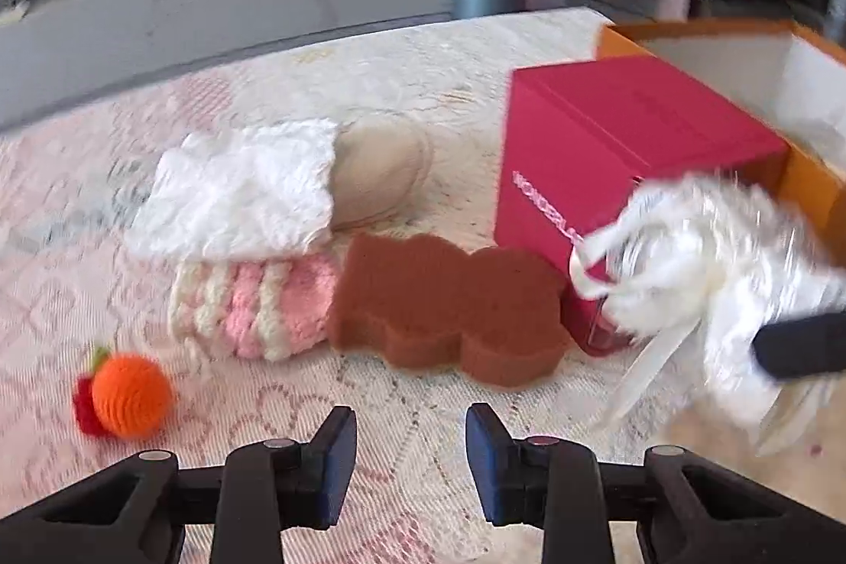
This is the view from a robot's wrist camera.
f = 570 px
With image rows numbered from the top starting at zero, is the row number of the brown sponge smaller than that of the orange crochet fruit near column 130, row 391?
Yes.
A bar sliding in from the left side of the image would reach which one last, the orange crochet fruit near column 130, row 391 or the brown sponge?
The brown sponge.
Sliding the white cloth near column 244, row 194 straight sideways out of the frame, which way is the longer trip, right or left?
Right.
So that the arms' paths don't cross, which object should the right-hand arm in the image handle, the orange crochet fruit near column 130, row 391 or the brown sponge?
The brown sponge.
Going by the picture, should the white cloth near column 244, row 194 be shifted left or right to make it less off-centre?
Right.
